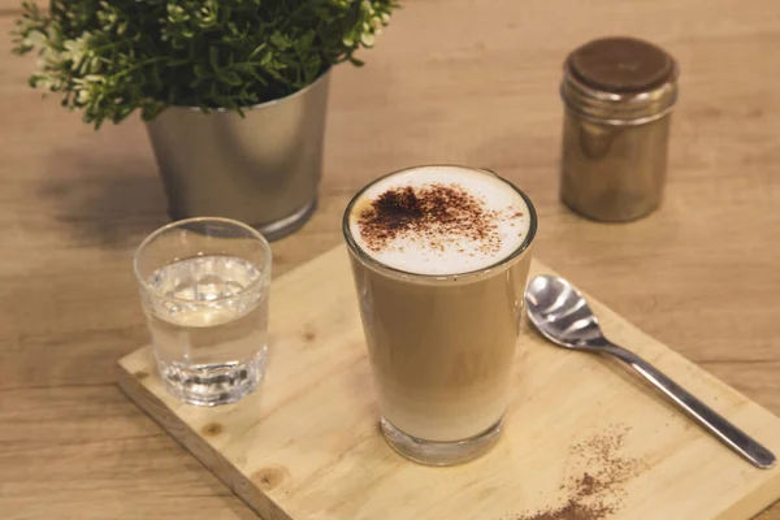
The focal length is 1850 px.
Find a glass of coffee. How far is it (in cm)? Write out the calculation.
Position in the image: (440, 303)
Endpoints: (440, 165), (442, 464)
Apparent span = sqrt((442 - 440)^2 + (464 - 165)^2) = 299 px
True span ≈ 13.2 cm
Depth = focal length * true span / apparent span = 1850 * 13.2 / 299 = 81.7 cm
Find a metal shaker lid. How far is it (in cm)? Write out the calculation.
Position in the image: (620, 81)
Endpoints: (564, 78), (676, 83)
Apparent span = sqrt((676 - 564)^2 + (83 - 78)^2) = 112 px
True span ≈ 5.9 cm
Depth = focal length * true span / apparent span = 1850 * 5.9 / 112 = 97.5 cm
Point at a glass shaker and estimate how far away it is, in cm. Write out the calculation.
Position in the image: (616, 128)
Endpoints: (609, 220), (624, 38)
Apparent span = sqrt((624 - 609)^2 + (220 - 38)^2) = 183 px
True span ≈ 9.8 cm
Depth = focal length * true span / apparent span = 1850 * 9.8 / 183 = 99.1 cm
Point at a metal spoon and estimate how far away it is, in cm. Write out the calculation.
Position in the image: (588, 336)
Endpoints: (528, 289), (772, 466)
Apparent span = sqrt((772 - 528)^2 + (466 - 289)^2) = 301 px
True span ≈ 14.9 cm
Depth = focal length * true span / apparent span = 1850 * 14.9 / 301 = 91.6 cm
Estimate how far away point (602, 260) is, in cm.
98.5
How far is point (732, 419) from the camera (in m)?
0.858
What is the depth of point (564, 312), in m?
0.919
